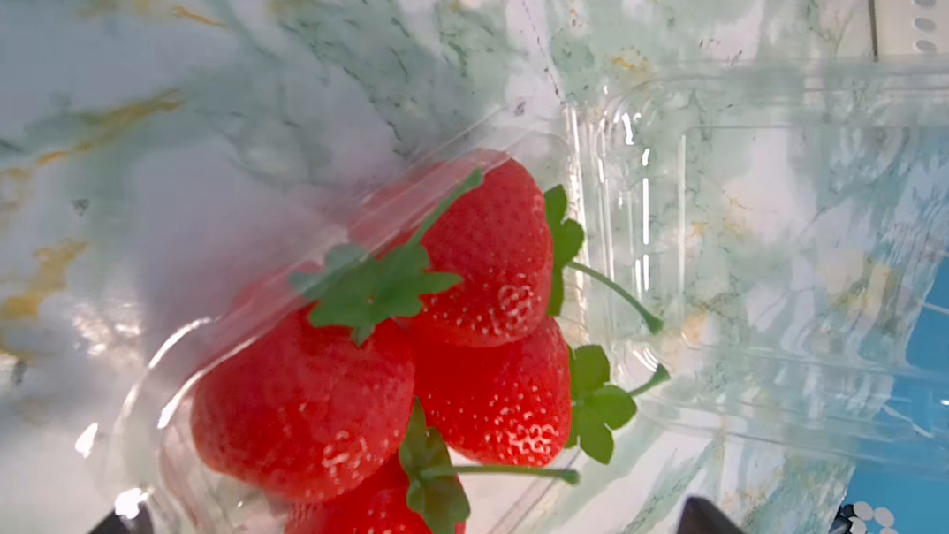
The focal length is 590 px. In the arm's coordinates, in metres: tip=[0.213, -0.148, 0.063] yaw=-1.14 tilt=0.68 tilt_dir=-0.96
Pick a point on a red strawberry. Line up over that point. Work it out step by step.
Red strawberry: pixel (489, 239)
Where the gripper would land: (341, 462)
Error right in the image ~ 0.037 m
Error up in the image ~ 0.031 m
Image right, in the arm's axes = (cos(yaw), sin(yaw)) = (cos(-1.14), sin(-1.14)) = (0.418, -0.909)
Image up, in the arm's axes = (-sin(yaw), cos(yaw)) = (0.909, 0.418)
Move = error right * image right + error up * image up = 0.037 * (0.418, -0.909) + 0.031 * (0.909, 0.418) = (0.044, -0.021) m
Target = tip + move = (0.213, -0.148) + (0.044, -0.021) = (0.257, -0.169) m
Length of the move = sqrt(0.044**2 + (-0.021)**2) = 0.049 m
Lined up before the move (within 0.02 m)? 0.049 >= 0.02, so no
